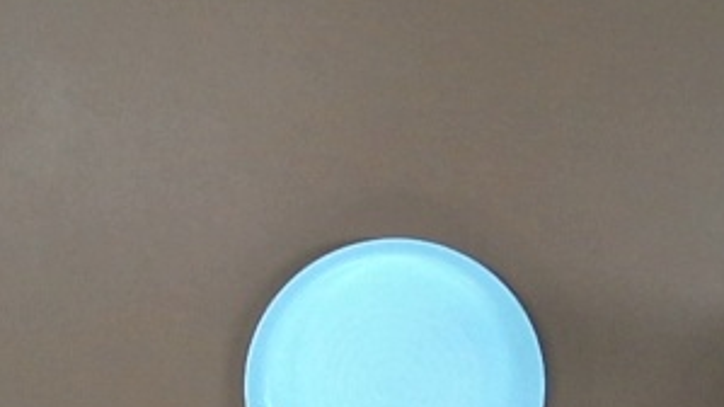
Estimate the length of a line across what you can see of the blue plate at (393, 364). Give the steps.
Physical size ~ 18.6 cm
Opposite edges: (245, 387), (543, 387)
Apparent size = 543 - 245 = 298 px
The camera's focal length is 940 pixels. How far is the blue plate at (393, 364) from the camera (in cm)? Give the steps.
Depth = focal length * physical size / apparent size = 940 * 18.6 / 298 = 58.7 cm
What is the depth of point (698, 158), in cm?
58.2
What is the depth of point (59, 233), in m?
0.60
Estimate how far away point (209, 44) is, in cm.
58.4
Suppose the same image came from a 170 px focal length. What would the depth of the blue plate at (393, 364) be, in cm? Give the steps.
Depth = focal length * physical size / apparent size = 170 * 18.6 / 298 = 10.6 cm
